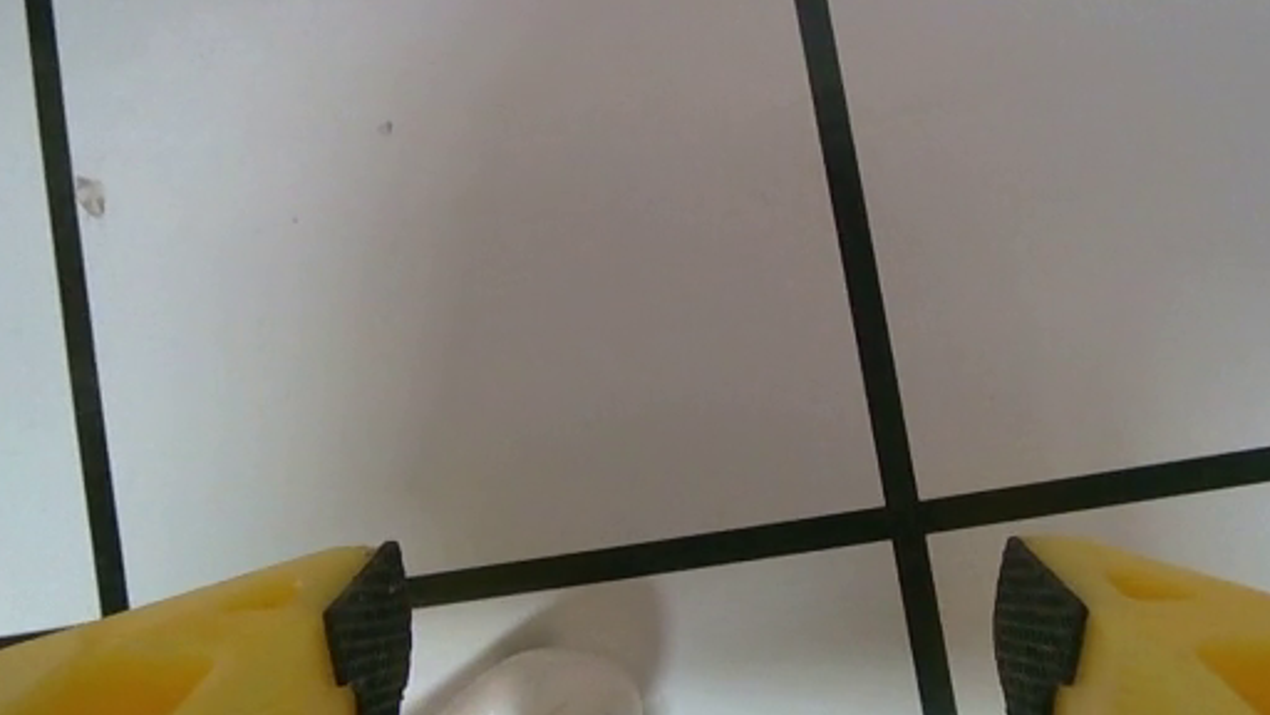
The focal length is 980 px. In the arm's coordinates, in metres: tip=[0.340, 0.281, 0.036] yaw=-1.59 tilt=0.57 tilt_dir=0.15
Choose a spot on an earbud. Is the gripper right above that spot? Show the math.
Earbud: at (571, 708)
Spot straight below the gripper: (720, 540)
Error right in the image ~ -0.018 m
Error up in the image ~ -0.020 m
Image right, in the arm's axes = (cos(yaw), sin(yaw)) = (cos(-1.59), sin(-1.59)) = (-0.019, -1.000)
Image up, in the arm's axes = (-sin(yaw), cos(yaw)) = (1.000, -0.019)
Move = error right * image right + error up * image up = -0.018 * (-0.019, -1.000) + (-0.020) * (1.000, -0.019) = (-0.020, 0.018) m
Goal = tip + move = (0.340, 0.281) + (-0.020, 0.018) = (0.320, 0.299) m
Length of the move = sqrt((-0.020)**2 + 0.018**2) = 0.027 m
Lined up (within 0.02 m)? 0.027 >= 0.02, so no
